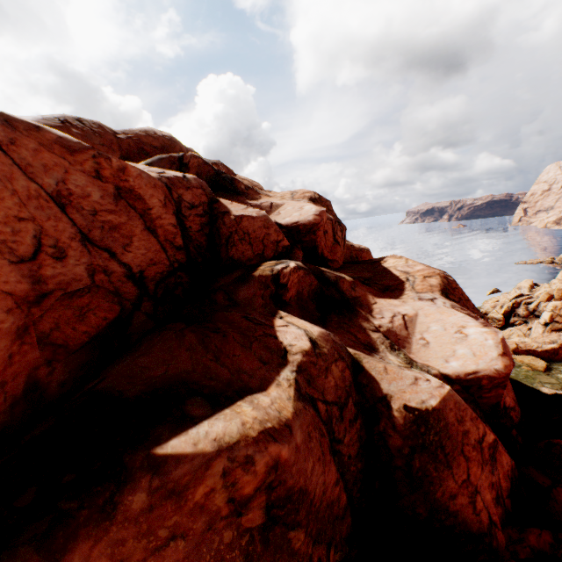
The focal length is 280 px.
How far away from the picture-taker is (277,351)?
11633 mm

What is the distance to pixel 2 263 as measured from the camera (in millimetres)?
9570

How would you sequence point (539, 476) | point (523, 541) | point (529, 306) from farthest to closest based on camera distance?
point (529, 306), point (539, 476), point (523, 541)

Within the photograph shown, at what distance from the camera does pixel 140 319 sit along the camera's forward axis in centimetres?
1472

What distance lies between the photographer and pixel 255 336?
1226cm

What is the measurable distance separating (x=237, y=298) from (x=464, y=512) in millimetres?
13540

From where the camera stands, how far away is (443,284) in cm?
2173

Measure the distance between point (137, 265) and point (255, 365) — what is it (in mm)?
9293

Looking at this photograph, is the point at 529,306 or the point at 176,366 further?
the point at 529,306

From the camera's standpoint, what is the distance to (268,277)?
16.5 metres

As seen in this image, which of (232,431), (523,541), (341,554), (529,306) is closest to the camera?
(232,431)

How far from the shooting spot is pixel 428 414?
11.6m

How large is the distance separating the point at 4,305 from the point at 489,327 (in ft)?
74.5

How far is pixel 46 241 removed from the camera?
11336 millimetres

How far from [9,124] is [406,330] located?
22346 millimetres

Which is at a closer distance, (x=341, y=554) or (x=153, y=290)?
(x=341, y=554)

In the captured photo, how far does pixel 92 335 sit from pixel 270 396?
786 cm

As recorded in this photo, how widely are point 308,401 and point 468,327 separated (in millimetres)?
12361

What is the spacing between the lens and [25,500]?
200 inches

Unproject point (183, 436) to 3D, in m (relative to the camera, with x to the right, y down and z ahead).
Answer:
(-2.23, 3.58, 6.46)

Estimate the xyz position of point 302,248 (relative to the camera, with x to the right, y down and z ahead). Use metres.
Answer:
(1.86, -2.77, 24.31)

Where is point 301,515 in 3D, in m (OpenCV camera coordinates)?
(0.56, 6.38, 7.66)

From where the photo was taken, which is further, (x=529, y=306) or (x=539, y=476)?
(x=529, y=306)
